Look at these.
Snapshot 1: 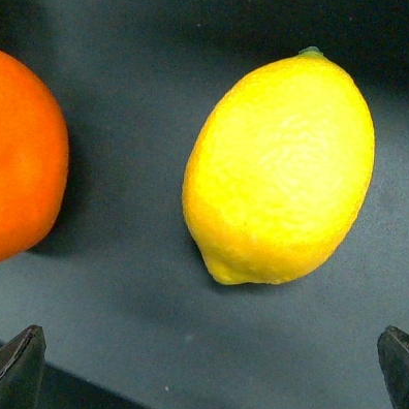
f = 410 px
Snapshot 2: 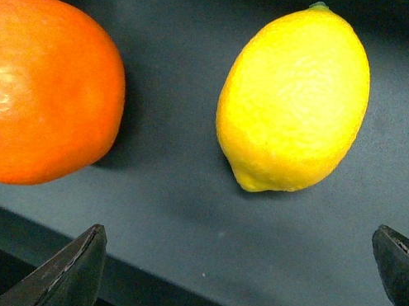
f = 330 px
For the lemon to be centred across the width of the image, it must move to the left.
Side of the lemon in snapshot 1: right.
